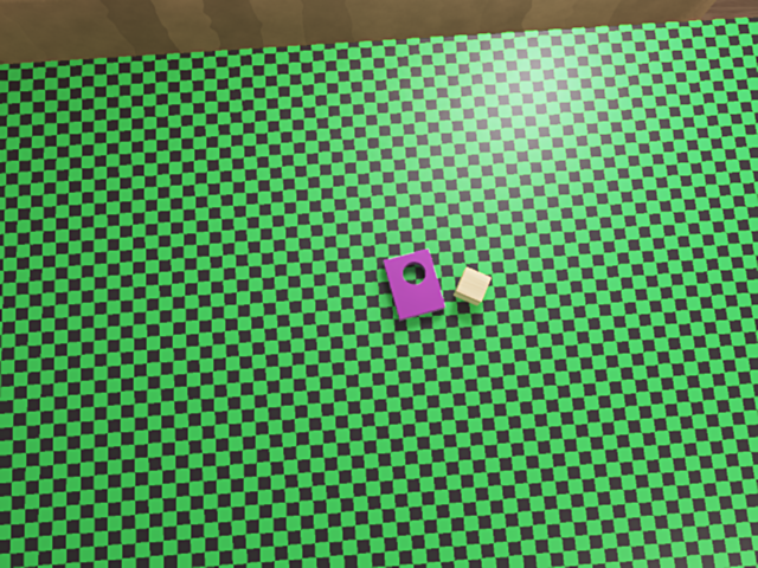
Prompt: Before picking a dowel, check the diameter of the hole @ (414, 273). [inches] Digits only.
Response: 1.3

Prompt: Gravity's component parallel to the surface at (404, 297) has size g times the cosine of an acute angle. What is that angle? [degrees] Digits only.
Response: 90

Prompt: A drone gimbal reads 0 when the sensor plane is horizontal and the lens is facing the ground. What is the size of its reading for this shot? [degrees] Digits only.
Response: 11

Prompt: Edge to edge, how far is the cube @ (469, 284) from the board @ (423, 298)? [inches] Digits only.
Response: 0.7

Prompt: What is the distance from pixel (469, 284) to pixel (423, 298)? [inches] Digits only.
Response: 2.6

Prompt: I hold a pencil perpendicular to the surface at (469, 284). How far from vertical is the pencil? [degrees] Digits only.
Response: 0

